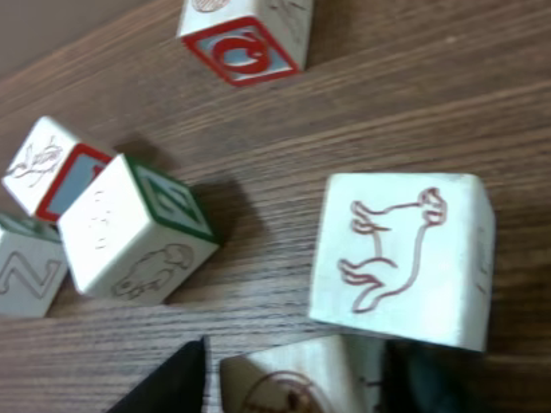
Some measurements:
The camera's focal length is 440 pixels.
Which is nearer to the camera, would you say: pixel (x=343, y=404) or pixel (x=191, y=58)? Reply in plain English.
Going with pixel (x=343, y=404).
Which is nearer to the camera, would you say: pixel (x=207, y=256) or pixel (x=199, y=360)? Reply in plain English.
Going with pixel (x=199, y=360).
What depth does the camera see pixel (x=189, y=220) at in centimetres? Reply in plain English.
13.3 centimeters from the camera.
